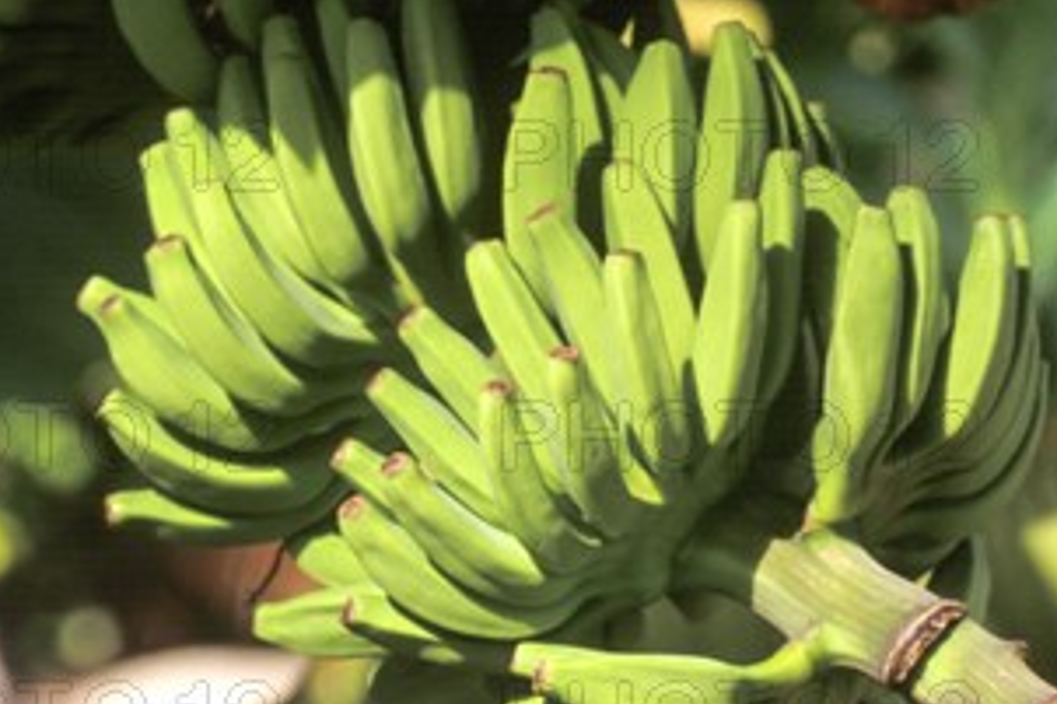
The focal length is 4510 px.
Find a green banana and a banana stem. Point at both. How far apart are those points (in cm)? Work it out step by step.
Green banana: at (859, 369), depth ≈ 157.0 cm
Banana stem: at (939, 670), depth ≈ 151.8 cm
Difference across the image ≈ 10.9 cm
Depth difference = 157.0 − 151.8 = 5.2 cm
Total distance = √(difference across the image² + depth difference²) = √(10.9² + 5.2²) = 12.1 cm
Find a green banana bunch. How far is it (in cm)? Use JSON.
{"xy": [579, 359], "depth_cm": 152.9}
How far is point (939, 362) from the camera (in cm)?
162.9
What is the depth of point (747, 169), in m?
1.603
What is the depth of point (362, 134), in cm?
160.3
